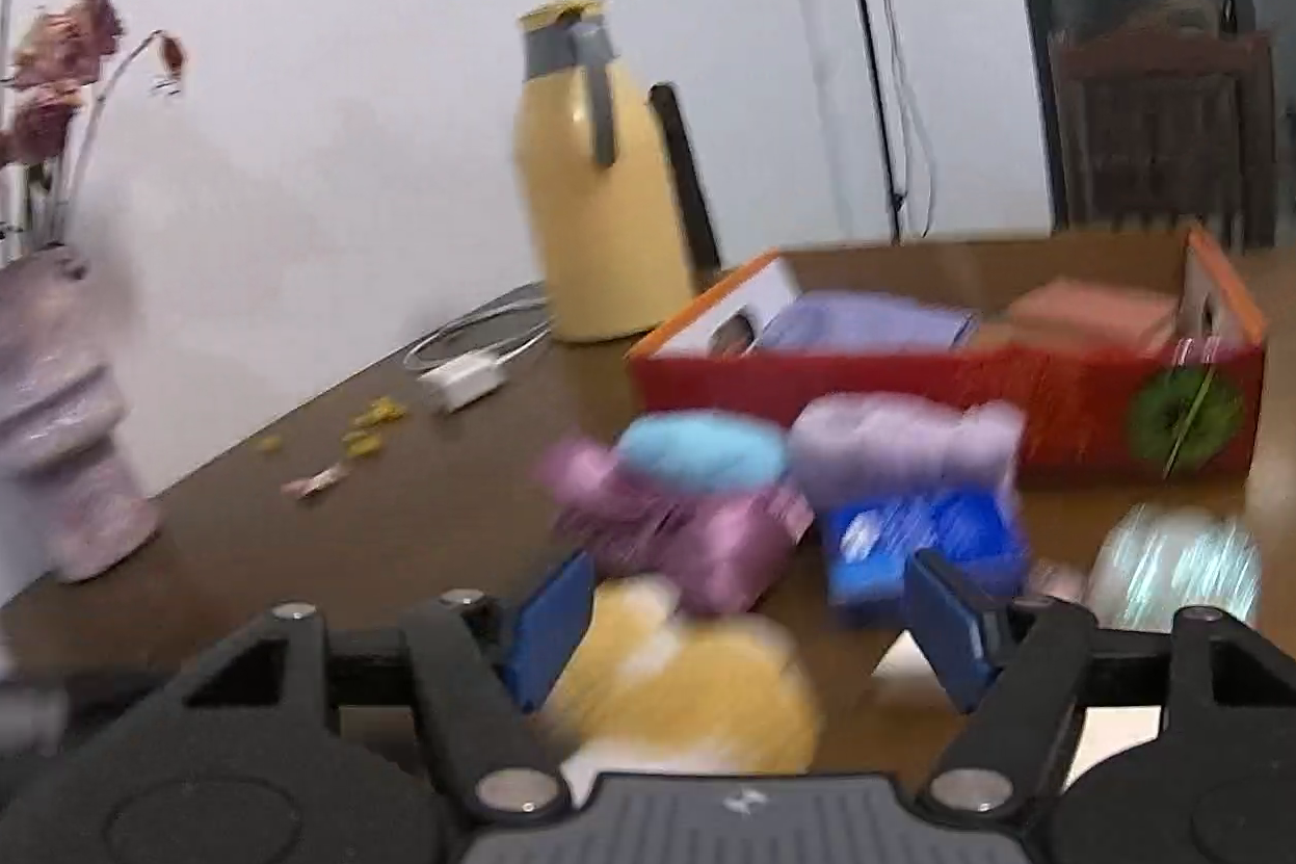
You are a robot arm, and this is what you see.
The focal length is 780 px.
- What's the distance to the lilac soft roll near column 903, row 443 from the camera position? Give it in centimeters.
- 31.8 cm
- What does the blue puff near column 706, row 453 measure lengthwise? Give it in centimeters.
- 7.8 cm
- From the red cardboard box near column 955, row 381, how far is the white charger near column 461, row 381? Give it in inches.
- 16.2 in
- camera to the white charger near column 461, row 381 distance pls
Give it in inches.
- 23.5 in
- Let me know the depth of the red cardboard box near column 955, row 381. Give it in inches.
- 13.8 in
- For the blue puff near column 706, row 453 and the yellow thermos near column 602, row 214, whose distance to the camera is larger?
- The yellow thermos
